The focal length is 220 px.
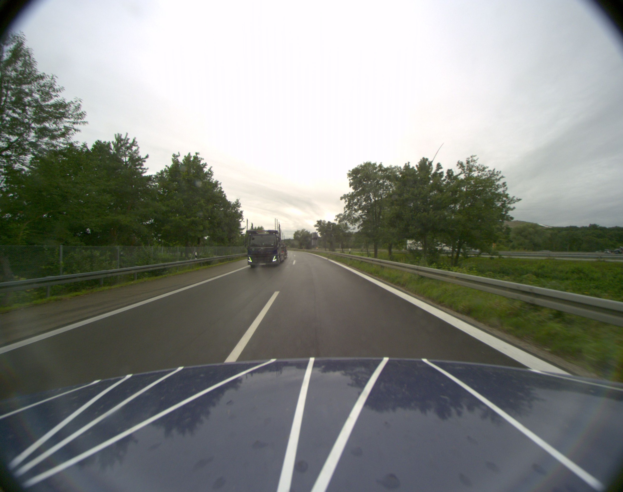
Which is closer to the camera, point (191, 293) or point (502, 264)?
point (191, 293)

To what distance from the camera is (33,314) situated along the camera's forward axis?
6368mm

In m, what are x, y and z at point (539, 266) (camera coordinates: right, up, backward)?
(27.16, -2.20, -26.24)

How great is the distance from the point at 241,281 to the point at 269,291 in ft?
11.0

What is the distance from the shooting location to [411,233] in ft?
48.0

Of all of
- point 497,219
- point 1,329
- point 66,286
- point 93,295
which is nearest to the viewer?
point 1,329

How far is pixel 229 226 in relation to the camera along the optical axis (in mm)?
35058

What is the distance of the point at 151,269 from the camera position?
1254 cm

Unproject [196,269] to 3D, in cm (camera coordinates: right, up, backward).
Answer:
(-968, -172, -1827)

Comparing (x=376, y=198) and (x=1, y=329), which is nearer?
(x=1, y=329)

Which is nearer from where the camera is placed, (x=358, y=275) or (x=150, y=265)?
(x=358, y=275)

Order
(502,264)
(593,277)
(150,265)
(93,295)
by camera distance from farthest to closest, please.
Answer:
(502,264)
(593,277)
(150,265)
(93,295)

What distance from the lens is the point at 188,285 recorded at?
10.5 m

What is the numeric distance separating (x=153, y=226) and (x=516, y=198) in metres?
34.0

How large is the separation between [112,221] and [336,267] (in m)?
15.2

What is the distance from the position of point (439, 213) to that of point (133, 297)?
55.3 ft

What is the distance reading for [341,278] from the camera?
37.6ft

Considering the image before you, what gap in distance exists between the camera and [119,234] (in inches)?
630

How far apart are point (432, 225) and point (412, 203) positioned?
2.32 m

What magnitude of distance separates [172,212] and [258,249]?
42.8 feet

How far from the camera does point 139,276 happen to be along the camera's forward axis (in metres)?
12.5

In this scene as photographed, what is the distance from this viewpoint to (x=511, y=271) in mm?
28008

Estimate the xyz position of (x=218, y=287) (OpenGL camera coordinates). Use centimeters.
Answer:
(-417, -171, -963)
